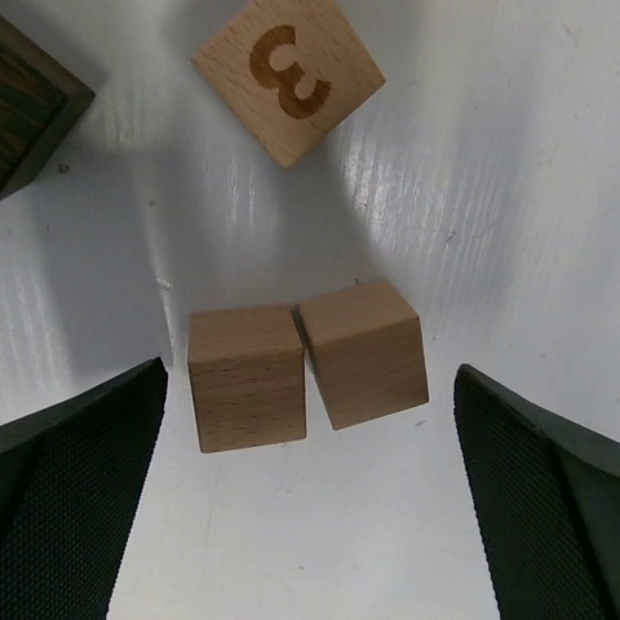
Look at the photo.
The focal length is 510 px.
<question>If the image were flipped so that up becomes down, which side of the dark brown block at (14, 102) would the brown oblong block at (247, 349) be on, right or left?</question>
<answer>right</answer>
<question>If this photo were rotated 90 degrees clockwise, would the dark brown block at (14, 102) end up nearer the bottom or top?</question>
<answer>top</answer>
